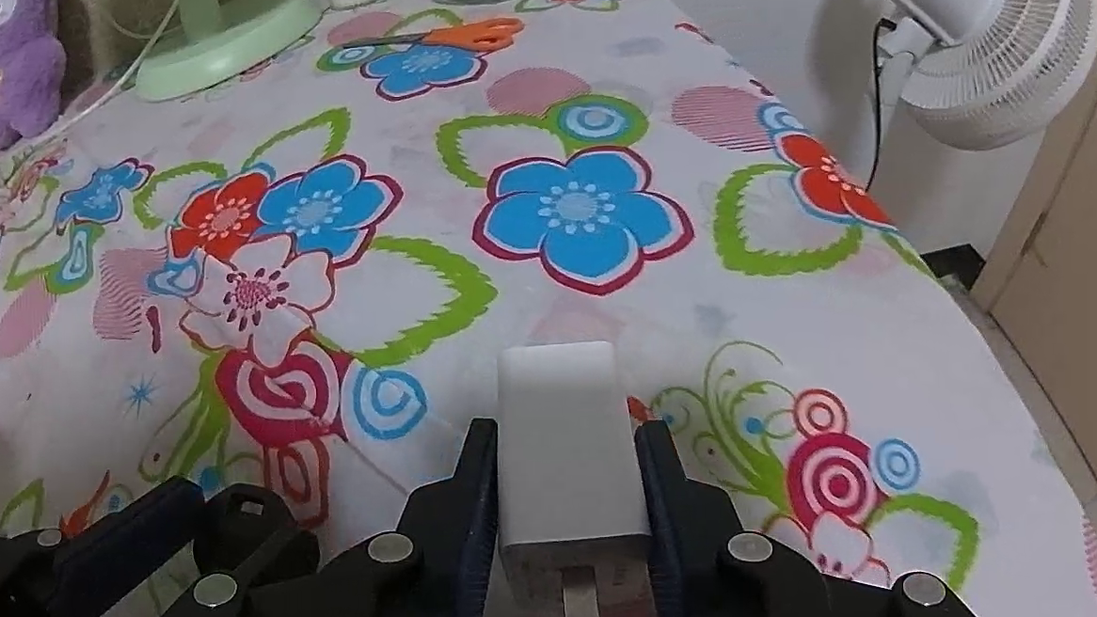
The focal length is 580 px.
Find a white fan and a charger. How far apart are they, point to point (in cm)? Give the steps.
White fan: pixel (993, 44), depth ≈ 40.8 cm
Charger: pixel (574, 532), depth ≈ 8.9 cm
Gap in the image plane ≈ 49.3 cm
Depth gap = 40.8 - 8.9 = 31.9 cm
Distance = √(gap in the image plane² + depth gap²) = √(49.3² + 31.9²) = 58.7 cm
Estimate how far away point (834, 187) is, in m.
0.226
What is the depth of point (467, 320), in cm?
18.4
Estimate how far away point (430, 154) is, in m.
0.250
